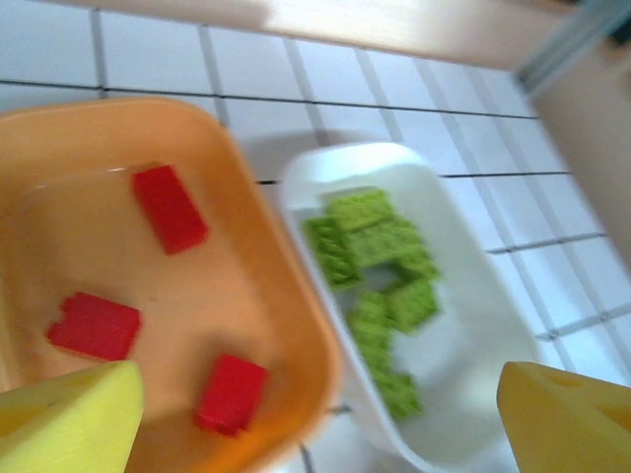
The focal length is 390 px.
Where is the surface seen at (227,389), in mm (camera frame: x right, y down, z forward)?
(-52, 91, 235)

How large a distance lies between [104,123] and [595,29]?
2.199ft

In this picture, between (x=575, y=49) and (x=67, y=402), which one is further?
(x=575, y=49)

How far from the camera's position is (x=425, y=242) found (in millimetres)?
374

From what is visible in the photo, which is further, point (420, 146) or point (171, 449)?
point (420, 146)

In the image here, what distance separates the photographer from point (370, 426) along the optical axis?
0.265 metres

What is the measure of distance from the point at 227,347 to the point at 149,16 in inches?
13.31

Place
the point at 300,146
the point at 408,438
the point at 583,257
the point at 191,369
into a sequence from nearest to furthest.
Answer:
1. the point at 191,369
2. the point at 408,438
3. the point at 300,146
4. the point at 583,257

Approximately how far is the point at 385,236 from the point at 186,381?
7.87 inches

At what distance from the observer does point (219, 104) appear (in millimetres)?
372

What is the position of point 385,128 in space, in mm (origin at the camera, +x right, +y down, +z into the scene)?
(84, -128, 451)

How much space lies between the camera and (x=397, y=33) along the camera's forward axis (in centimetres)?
51.0

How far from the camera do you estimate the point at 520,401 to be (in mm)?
86

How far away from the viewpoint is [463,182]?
0.464m

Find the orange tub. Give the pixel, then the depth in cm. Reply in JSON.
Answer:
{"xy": [301, 331], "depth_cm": 26.0}

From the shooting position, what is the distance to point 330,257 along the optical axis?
0.320 m

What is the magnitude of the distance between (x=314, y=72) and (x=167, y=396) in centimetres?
36.5

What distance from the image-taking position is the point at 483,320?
0.343m
